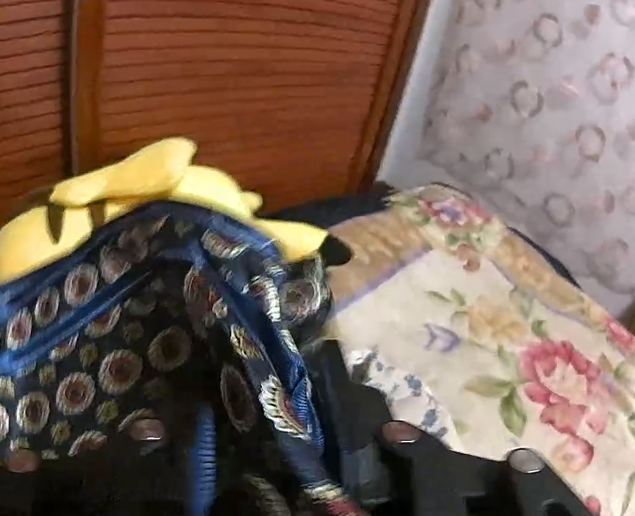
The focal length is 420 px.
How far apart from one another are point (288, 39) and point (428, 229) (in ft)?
1.794

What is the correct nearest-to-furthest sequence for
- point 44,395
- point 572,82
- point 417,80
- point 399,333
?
point 44,395 < point 399,333 < point 572,82 < point 417,80

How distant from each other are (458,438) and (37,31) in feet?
2.802

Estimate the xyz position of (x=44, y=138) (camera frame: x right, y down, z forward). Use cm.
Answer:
(-40.2, -17.7, 51.2)

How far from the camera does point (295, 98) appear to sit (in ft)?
2.551

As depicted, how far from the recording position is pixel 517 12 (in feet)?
4.574

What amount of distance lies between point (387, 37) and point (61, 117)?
702mm

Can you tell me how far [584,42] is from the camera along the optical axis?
125.2 centimetres

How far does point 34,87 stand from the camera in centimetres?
45.3

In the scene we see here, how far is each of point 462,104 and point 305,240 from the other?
1481 mm

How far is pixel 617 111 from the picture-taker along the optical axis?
1.258m

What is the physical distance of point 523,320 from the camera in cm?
87.0

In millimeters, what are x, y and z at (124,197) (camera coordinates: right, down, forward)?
(-256, -79, 514)

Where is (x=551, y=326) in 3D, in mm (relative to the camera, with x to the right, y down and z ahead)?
(557, 164, 877)

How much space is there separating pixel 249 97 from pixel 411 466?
719 mm

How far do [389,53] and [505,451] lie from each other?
0.848 meters

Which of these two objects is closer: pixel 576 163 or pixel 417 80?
pixel 576 163

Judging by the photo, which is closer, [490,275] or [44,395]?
[44,395]

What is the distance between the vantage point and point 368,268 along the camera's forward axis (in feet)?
2.590

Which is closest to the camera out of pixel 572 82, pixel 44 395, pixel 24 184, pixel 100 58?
pixel 44 395

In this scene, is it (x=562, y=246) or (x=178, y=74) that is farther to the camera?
(x=562, y=246)

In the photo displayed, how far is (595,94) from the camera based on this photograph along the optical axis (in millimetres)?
1301

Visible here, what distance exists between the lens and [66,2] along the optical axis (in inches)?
16.13
